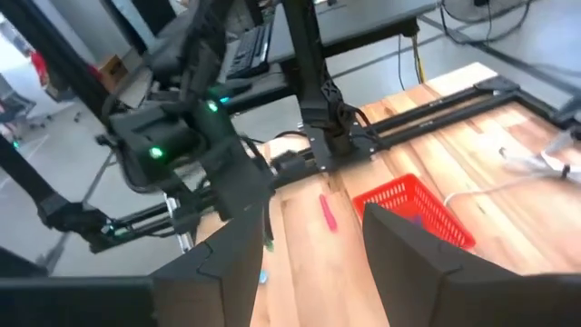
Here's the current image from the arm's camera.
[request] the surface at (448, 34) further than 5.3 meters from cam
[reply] no
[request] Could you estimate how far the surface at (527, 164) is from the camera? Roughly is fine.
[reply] approx. 0.5 meters
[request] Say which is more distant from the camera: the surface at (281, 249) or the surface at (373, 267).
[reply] the surface at (281, 249)
